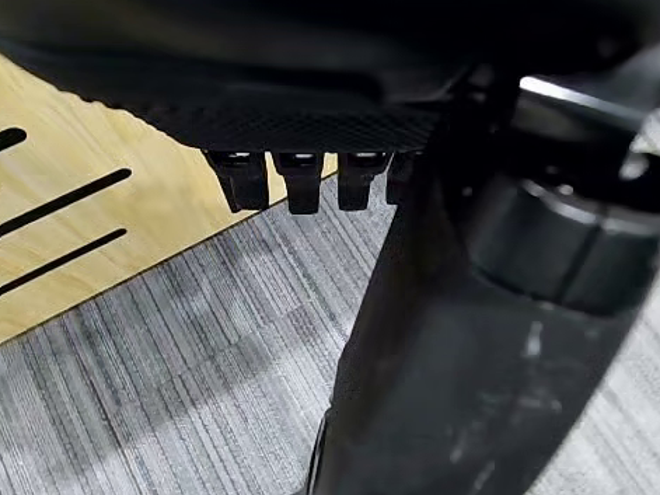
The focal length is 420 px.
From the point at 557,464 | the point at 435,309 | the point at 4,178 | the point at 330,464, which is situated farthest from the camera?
the point at 557,464

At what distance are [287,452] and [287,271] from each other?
0.859ft

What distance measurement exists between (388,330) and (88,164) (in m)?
0.379

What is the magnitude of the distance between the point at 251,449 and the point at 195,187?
36.4 cm

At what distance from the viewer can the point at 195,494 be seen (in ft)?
1.852

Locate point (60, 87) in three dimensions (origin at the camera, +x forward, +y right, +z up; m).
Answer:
(0.063, -0.039, 0.023)

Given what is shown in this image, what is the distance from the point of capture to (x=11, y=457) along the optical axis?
1.871 ft

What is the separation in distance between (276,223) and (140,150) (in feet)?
1.071

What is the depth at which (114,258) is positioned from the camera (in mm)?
519

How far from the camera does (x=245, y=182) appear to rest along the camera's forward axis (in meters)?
0.137

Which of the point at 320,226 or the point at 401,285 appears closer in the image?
the point at 401,285

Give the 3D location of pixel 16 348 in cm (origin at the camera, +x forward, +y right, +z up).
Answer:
(61.8, -45.1, -14.6)

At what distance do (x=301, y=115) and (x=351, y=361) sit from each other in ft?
0.141

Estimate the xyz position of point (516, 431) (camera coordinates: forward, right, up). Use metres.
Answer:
(0.061, 0.027, -0.027)

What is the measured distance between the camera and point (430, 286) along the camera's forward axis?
57mm

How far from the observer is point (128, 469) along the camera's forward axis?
572 millimetres

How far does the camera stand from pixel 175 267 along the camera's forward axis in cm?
66.9

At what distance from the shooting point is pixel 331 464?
0.267ft

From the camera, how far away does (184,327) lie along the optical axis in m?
0.639

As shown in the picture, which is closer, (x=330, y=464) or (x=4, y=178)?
(x=330, y=464)

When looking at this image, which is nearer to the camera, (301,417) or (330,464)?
(330,464)

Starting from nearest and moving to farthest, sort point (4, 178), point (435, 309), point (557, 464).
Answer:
1. point (435, 309)
2. point (4, 178)
3. point (557, 464)

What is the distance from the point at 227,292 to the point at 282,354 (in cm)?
12.8
